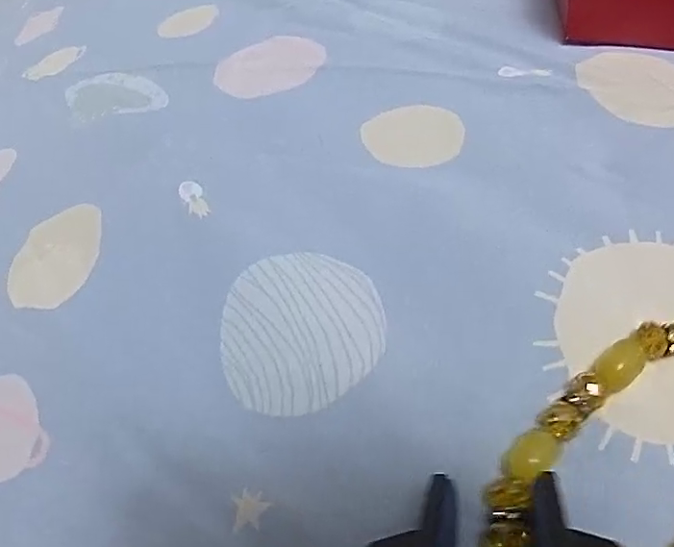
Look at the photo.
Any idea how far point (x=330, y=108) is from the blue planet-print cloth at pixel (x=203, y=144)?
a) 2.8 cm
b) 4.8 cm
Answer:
b
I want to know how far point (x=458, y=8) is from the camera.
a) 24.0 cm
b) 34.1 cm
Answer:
a
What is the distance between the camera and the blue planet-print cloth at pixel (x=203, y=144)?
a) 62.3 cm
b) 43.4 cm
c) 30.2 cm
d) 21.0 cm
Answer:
d
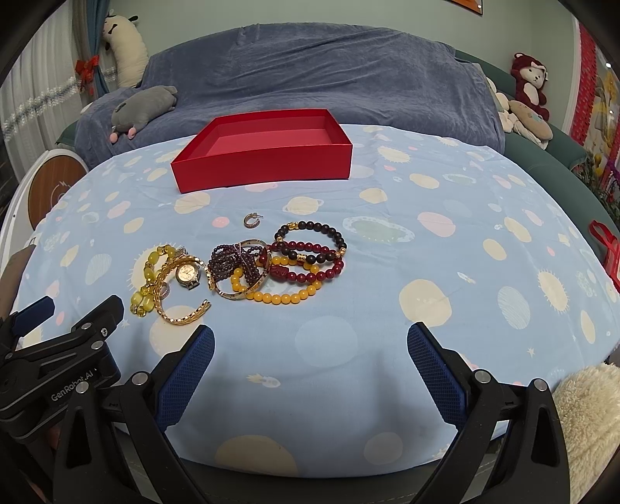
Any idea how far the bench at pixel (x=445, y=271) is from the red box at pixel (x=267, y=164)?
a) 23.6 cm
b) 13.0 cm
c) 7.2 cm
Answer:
a
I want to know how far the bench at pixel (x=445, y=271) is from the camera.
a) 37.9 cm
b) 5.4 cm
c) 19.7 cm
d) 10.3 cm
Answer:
c
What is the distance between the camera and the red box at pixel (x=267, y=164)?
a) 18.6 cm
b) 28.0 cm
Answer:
b
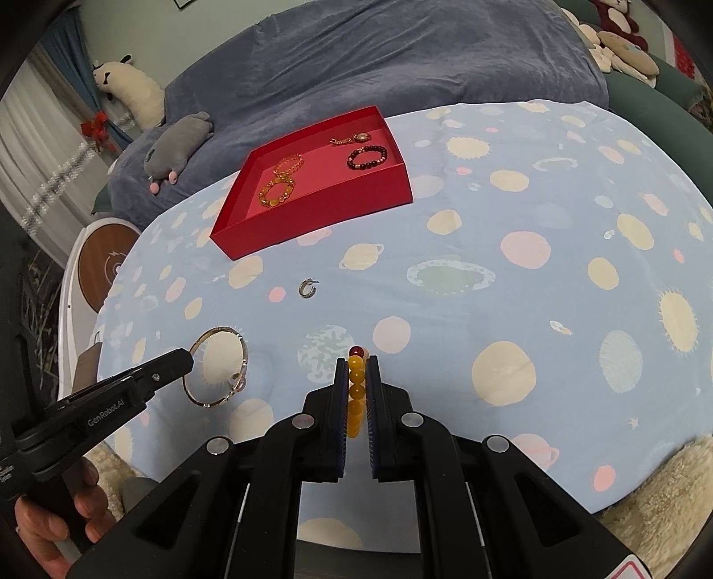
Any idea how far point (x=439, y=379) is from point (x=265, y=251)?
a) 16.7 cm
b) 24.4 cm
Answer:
b
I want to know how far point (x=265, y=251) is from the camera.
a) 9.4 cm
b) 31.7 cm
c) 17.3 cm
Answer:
b
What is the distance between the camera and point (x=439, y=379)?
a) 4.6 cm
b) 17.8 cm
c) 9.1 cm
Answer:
b
